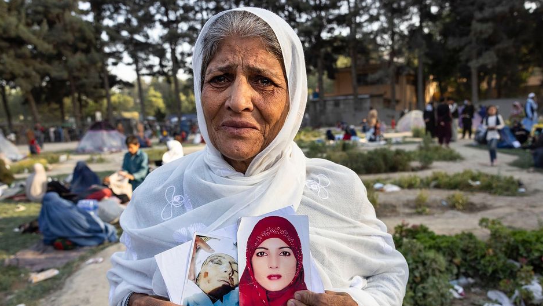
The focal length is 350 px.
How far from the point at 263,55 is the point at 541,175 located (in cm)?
966

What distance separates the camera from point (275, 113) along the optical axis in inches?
53.3

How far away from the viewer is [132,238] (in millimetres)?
1473

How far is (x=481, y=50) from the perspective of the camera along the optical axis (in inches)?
1135

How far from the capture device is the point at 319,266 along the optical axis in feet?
4.38

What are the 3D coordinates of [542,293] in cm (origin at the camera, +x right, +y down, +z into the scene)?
(241, 125, 313)

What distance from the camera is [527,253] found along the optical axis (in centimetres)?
366

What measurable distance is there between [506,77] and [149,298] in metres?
42.5

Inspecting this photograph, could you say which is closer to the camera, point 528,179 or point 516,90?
point 528,179

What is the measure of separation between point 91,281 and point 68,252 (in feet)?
5.03

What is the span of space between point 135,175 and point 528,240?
665 centimetres

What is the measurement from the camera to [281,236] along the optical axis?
111cm

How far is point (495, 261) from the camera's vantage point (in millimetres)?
3541

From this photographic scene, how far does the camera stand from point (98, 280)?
14.2 ft

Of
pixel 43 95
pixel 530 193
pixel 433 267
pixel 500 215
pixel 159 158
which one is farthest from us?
pixel 43 95

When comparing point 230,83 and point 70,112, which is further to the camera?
point 70,112

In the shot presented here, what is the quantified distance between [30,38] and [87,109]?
23.7 m

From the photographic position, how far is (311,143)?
1215 centimetres

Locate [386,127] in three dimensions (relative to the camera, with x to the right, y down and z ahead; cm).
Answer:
(980, -214, 2994)

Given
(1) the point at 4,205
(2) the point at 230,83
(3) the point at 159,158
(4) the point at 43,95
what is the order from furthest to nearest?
(4) the point at 43,95 > (3) the point at 159,158 > (1) the point at 4,205 > (2) the point at 230,83

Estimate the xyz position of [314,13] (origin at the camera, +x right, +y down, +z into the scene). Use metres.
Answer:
(3.97, -13.00, 32.77)

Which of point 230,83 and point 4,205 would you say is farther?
point 4,205

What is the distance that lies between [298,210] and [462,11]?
114 feet
